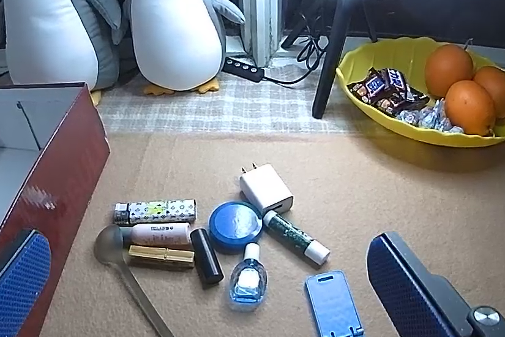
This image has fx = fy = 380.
Operator: the white charger at 261,185, width
Robot: 38 mm
Operator: How far is the white charger at 261,185 from where the picture was taken?
Robot: 355 mm
Operator: Distance of the small blue bottle at 248,280 relative to the white charger at 261,185?
Robot: 96 mm
Operator: Ranking the small blue bottle at 248,280 and the box at 7,161 by distance from the camera, which comes out farther?
Robot: the box
